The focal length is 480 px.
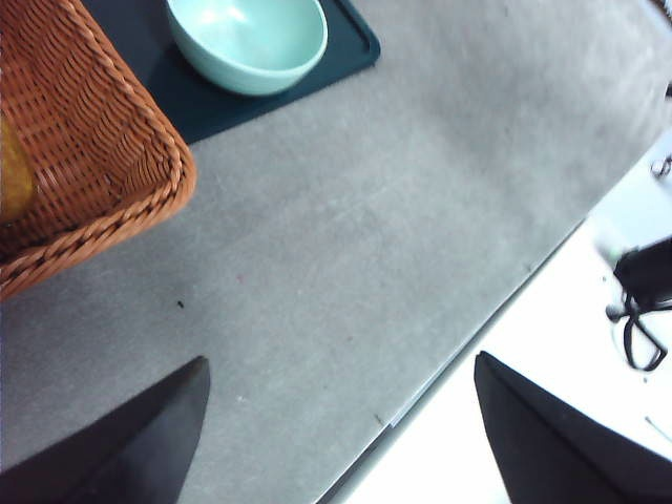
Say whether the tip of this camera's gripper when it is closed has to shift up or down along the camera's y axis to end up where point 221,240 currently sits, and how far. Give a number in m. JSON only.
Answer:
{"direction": "up", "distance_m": 0.038}

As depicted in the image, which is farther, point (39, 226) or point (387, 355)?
point (387, 355)

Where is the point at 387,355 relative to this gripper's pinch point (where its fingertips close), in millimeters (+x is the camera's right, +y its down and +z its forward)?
(32, 48, 237)

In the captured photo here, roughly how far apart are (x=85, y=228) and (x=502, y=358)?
1.075 feet

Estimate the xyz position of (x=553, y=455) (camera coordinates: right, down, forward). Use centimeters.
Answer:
(3.7, 3.5, 8.4)

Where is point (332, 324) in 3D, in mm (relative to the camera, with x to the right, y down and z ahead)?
(-9, 53, 350)

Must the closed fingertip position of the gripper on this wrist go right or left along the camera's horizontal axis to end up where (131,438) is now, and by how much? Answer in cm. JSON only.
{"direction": "left", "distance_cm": 3.9}

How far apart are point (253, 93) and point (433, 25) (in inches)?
10.66

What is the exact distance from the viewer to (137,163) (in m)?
0.292

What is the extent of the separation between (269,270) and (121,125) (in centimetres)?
13.2

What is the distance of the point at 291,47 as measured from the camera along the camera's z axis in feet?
1.294

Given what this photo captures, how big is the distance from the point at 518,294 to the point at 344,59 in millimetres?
272

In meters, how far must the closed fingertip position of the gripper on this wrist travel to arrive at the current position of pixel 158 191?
0.187

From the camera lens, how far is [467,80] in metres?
0.522

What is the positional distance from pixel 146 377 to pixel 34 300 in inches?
3.03

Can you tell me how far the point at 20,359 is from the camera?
0.862ft

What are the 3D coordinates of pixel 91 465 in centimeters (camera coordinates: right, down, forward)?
(-4.0, 3.4, 7.5)

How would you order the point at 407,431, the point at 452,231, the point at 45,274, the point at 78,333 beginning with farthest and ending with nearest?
the point at 452,231
the point at 407,431
the point at 78,333
the point at 45,274

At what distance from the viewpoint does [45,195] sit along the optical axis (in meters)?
0.290

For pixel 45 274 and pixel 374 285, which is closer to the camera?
pixel 45 274

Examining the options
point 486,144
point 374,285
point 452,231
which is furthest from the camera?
point 486,144

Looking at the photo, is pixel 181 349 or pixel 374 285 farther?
pixel 374 285

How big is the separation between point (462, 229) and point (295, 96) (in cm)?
19.1

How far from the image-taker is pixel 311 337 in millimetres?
340

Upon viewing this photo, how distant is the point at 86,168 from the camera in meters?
0.306

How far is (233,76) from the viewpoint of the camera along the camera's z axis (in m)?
0.336

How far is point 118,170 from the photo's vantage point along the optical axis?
0.991 ft
